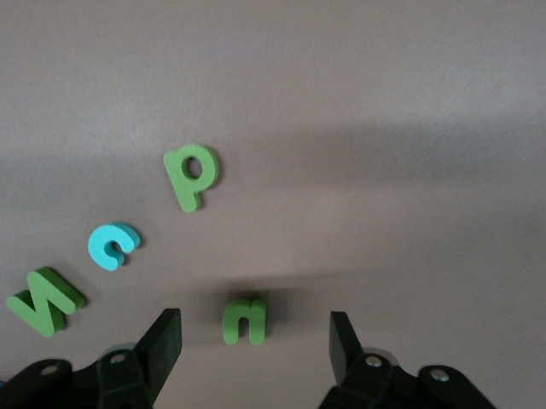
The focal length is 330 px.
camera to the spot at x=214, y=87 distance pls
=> 16.5cm
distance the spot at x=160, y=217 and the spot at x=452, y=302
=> 16.8cm
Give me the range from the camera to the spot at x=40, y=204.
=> 17.9cm
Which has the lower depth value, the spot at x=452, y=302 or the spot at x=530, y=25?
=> the spot at x=530, y=25
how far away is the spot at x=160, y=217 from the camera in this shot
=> 17.9cm
